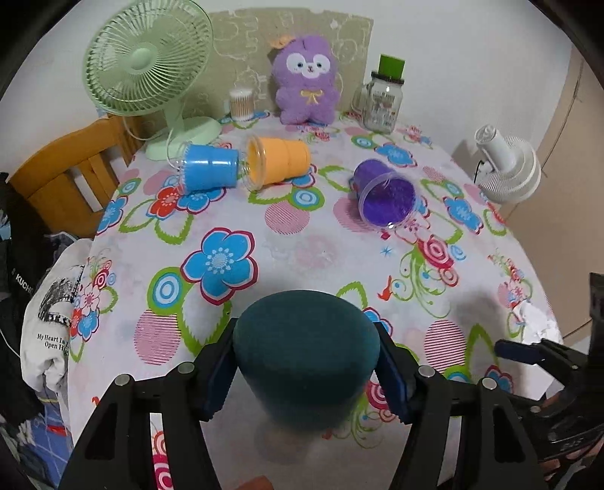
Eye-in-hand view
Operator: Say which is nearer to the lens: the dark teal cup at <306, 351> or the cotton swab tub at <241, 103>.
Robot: dark teal cup
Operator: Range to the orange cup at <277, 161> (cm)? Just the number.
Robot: 26.8
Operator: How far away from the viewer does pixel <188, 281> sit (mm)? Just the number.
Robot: 224
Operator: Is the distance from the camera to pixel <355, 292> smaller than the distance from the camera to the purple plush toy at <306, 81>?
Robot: Yes
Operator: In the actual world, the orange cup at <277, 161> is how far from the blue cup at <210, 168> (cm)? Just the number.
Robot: 8.8
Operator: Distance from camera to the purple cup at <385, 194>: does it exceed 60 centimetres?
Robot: No
